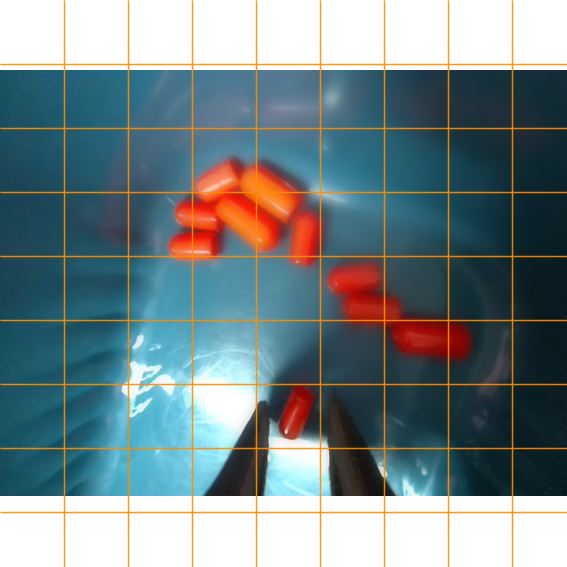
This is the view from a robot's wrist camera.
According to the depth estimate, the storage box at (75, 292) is 0.08 metres from the camera.
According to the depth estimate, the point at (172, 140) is 0.08 metres from the camera.
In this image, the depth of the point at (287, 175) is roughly 0.09 metres.
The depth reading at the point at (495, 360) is 0.08 metres.
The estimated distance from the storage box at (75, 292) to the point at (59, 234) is 0.02 metres.
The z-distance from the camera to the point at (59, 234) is 0.07 metres.
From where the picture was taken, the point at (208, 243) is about 0.09 metres away.
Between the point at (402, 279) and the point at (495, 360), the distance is 0.04 metres.
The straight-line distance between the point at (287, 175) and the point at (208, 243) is 0.04 metres.
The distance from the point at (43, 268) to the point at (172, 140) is 0.05 metres.
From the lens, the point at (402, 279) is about 0.09 metres away.
